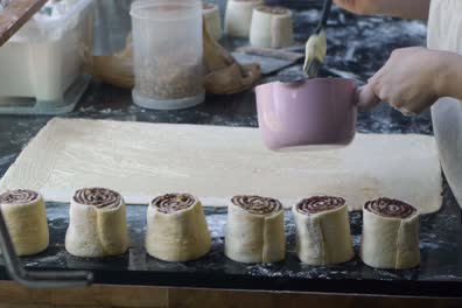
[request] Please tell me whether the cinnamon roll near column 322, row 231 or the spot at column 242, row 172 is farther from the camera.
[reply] The spot at column 242, row 172.
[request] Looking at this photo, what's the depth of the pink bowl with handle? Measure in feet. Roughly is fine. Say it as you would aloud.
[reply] Five feet.
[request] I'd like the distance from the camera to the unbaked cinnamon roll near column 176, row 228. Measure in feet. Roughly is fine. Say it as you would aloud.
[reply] Five feet.
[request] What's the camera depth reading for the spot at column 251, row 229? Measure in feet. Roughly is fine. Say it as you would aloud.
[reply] Five feet.
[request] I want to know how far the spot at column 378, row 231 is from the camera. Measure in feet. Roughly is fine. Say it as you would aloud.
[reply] Five feet.
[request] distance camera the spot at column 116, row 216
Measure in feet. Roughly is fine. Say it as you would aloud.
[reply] Five feet.
